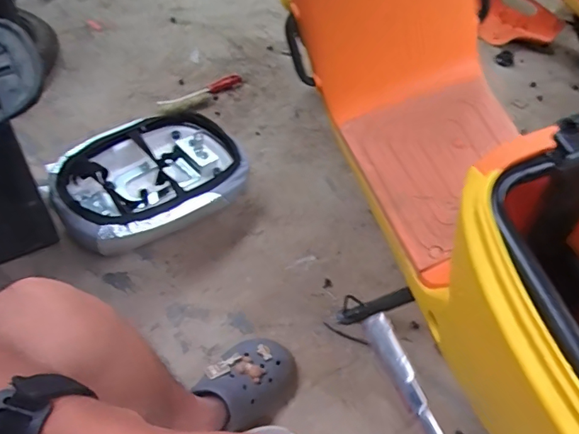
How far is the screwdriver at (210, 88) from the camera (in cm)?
118.4
